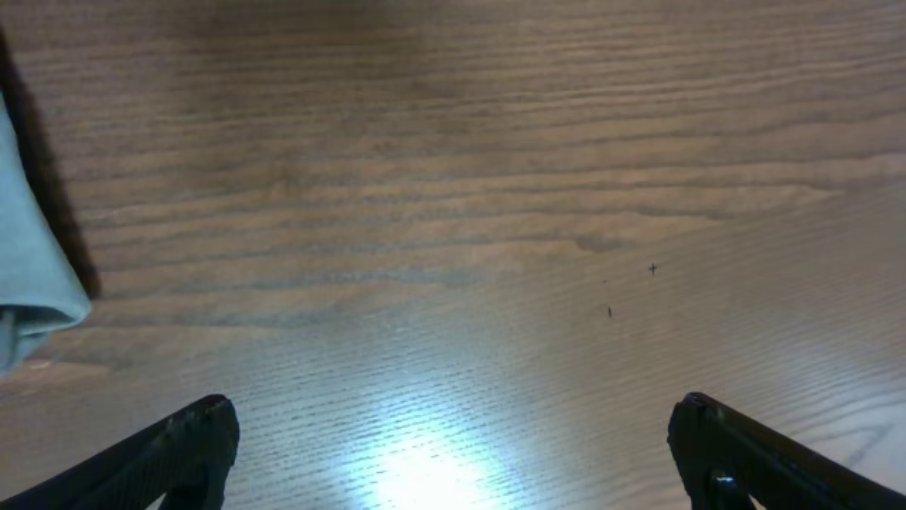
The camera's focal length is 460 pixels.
Left or right of the claw is the grey-olive garment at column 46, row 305? Tell me briefly. Looks like left.
How far must the jaws travel forward to reach the level of the grey-olive garment? I need it in inches. Tell me briefly. Estimated 3.3 in.
